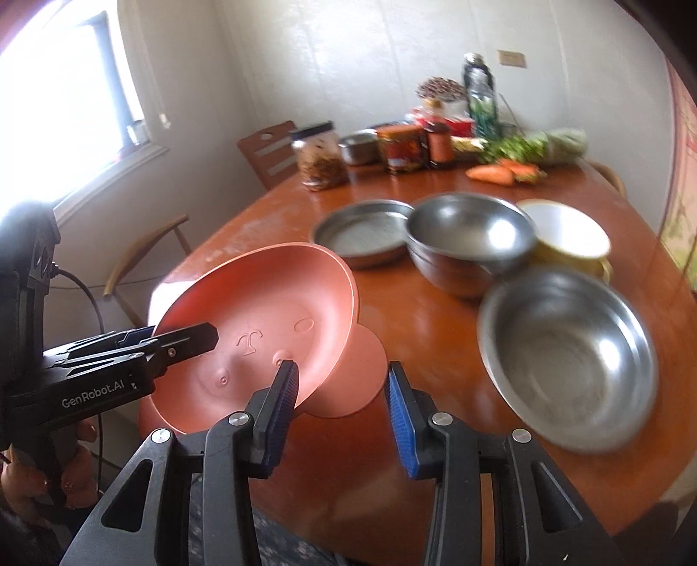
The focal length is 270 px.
Checking: how far is point (436,85) from my camera right now, in mm? Tell me briefly. Answer: 768 mm.
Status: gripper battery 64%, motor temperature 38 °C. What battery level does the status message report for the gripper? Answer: The gripper battery is at 64%.
distance camera the cream bowl at (566,231)
(Unit: mm) Tell me briefly. Answer: I'd say 222 mm.
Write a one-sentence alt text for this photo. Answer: A gripper is by a pink bowl over a reddish-brown table set with metal bowls, jars and vegetables.
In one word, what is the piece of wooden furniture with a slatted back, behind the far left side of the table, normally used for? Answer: Sitting
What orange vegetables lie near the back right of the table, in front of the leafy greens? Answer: Carrots
